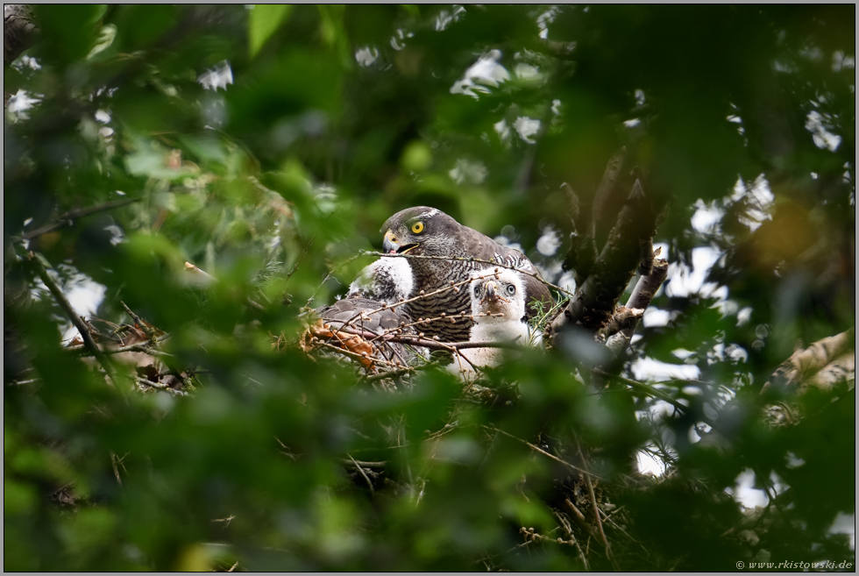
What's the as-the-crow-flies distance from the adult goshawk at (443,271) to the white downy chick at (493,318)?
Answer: 0.319 m
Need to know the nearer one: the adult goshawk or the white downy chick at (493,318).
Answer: The white downy chick
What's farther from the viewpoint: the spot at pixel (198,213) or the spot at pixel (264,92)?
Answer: The spot at pixel (198,213)
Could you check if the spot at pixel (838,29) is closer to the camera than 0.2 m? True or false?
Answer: False
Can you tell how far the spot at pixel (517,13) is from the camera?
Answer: 0.467 m
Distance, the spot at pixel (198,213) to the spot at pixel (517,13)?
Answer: 1.209 m
